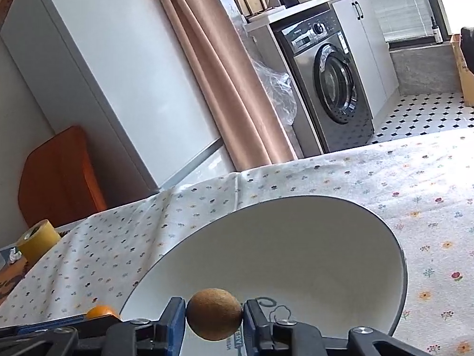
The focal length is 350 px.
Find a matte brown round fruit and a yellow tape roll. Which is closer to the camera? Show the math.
Matte brown round fruit: at (215, 311), depth ≈ 12.7 cm
Yellow tape roll: at (41, 236), depth ≈ 56.7 cm
Compare the depths: 12.7 < 56.7
Closer: matte brown round fruit
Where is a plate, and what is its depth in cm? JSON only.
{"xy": [320, 260], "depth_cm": 25.1}
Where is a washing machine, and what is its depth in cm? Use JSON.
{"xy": [314, 47], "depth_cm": 154.5}
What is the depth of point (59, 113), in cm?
119.5
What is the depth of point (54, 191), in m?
1.198
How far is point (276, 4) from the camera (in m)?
1.674
